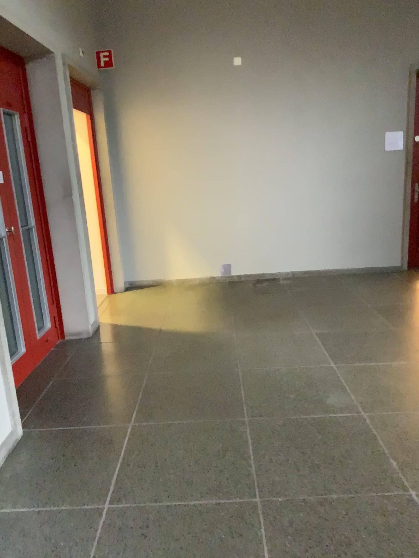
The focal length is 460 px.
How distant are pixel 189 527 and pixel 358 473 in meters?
0.84

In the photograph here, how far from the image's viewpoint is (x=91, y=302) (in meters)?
4.31

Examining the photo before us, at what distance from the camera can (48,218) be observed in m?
3.94

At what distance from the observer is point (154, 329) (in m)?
4.26

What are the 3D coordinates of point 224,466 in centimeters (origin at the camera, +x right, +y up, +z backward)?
(8, -97, -230)

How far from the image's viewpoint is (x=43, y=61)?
3.65m

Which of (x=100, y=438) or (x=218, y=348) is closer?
(x=100, y=438)

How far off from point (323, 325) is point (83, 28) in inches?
149

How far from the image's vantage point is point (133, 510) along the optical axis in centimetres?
204

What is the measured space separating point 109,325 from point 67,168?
1498mm

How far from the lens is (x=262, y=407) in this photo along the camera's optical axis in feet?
9.27

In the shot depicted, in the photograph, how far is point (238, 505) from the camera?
2.03 meters

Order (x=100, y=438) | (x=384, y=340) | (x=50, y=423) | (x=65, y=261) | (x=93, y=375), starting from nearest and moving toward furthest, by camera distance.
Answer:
(x=100, y=438) < (x=50, y=423) < (x=93, y=375) < (x=384, y=340) < (x=65, y=261)

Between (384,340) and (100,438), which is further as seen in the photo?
(384,340)

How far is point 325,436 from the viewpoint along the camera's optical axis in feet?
8.21

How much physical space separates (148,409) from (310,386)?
3.50ft

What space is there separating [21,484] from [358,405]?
1.90 m

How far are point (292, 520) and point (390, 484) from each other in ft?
1.72

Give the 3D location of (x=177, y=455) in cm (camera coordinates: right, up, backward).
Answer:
(-17, -95, -241)

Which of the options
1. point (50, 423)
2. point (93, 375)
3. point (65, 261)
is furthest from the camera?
point (65, 261)

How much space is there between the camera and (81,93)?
483 cm

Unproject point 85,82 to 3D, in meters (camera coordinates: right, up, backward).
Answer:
(-1.30, 2.01, -4.88)

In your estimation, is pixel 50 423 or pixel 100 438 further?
pixel 50 423
